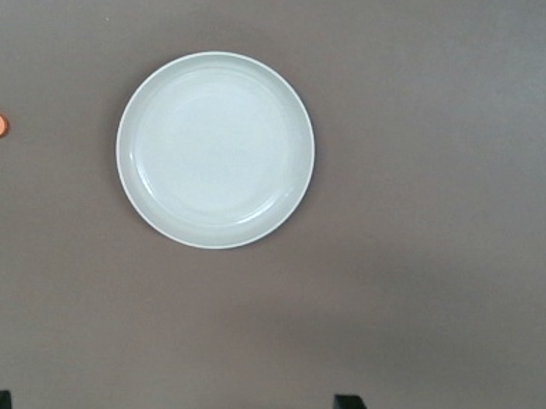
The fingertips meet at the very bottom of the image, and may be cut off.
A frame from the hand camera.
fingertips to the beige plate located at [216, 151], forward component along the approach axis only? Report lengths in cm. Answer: 41.2
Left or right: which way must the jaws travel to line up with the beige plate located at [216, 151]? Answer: right
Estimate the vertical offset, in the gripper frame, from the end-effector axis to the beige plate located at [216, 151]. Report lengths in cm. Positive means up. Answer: 7.3
